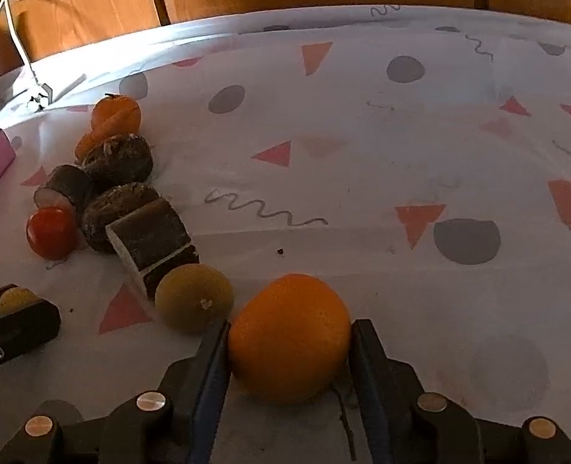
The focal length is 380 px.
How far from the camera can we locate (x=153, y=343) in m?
0.136

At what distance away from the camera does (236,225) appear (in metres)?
0.180

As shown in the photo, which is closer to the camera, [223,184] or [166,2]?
[223,184]

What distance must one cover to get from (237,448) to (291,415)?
0.066ft

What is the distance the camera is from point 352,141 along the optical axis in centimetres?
21.8

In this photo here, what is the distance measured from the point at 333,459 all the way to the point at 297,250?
0.088 m

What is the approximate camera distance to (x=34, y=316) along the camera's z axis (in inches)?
5.18

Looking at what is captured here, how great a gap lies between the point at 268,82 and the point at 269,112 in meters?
0.040

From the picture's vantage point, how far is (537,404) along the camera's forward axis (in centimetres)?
9.7

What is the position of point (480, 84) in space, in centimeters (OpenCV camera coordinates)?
(14.4, -10.9, 24.1)

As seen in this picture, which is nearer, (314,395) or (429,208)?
(314,395)

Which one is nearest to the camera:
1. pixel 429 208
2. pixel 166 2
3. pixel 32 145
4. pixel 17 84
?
pixel 429 208

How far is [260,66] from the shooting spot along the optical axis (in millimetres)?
281

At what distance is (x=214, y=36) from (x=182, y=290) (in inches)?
13.94

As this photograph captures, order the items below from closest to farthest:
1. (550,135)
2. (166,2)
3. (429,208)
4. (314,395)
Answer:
(314,395), (429,208), (550,135), (166,2)

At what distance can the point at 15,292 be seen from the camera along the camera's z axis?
141 millimetres

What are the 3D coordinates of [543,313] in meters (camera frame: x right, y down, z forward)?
(0.099, 0.032, 0.120)

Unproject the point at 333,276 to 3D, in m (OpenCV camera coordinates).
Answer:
(0.019, 0.018, 0.150)

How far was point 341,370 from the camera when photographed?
110 millimetres

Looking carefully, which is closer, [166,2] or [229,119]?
[229,119]

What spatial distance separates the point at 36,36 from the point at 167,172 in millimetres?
434

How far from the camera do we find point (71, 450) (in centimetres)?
6.3

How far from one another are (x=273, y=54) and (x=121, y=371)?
0.253m
